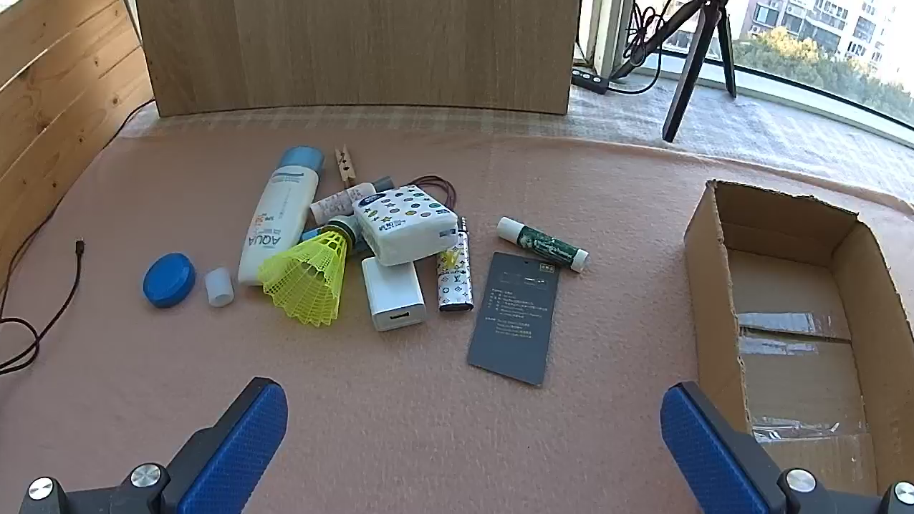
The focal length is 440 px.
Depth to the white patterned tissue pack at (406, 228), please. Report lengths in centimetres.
27.4 cm
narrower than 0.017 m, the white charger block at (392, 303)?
no
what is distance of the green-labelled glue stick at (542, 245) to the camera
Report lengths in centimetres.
31.5 cm
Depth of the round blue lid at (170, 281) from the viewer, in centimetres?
29.6 cm
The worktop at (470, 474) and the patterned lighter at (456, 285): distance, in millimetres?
126 mm
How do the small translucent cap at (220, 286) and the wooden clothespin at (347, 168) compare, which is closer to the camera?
the small translucent cap
